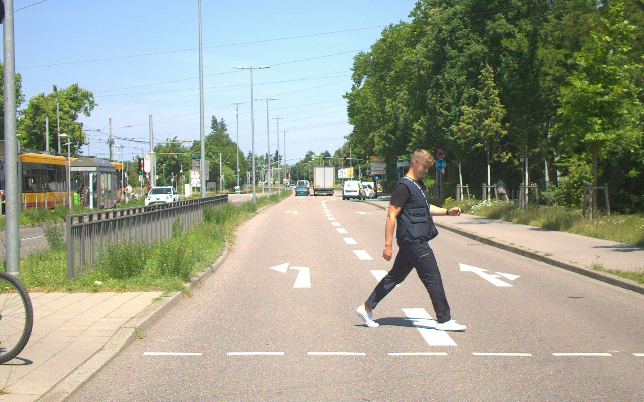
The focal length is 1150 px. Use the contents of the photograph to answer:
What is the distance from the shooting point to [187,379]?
878 cm

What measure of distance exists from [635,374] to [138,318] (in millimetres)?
5038

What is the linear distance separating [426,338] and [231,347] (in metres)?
1.89

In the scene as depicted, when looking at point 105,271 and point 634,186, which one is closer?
point 105,271

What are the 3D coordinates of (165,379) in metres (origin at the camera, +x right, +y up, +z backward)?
(-1.17, -1.38, -8.74)

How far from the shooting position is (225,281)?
17.3 m

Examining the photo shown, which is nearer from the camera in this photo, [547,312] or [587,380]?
[587,380]

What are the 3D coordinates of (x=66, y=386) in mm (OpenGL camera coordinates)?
(-1815, -1355, -8249)

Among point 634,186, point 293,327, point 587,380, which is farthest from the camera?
point 634,186

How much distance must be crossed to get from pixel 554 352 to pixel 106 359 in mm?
3911

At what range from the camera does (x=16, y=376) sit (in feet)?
28.2

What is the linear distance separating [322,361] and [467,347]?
164 cm

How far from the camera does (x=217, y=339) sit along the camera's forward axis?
35.9ft

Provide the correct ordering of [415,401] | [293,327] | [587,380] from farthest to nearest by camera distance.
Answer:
[293,327] → [587,380] → [415,401]

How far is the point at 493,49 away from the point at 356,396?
170 feet

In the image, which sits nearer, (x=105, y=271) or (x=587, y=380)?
(x=587, y=380)

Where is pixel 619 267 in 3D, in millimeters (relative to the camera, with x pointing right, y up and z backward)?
(4810, -1135, -18467)

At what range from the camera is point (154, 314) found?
12108mm

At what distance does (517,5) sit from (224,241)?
1511 inches

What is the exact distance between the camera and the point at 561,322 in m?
12.4

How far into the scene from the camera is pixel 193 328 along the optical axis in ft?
38.3

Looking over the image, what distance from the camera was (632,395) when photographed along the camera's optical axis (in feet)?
27.1

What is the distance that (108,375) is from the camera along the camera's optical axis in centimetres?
892
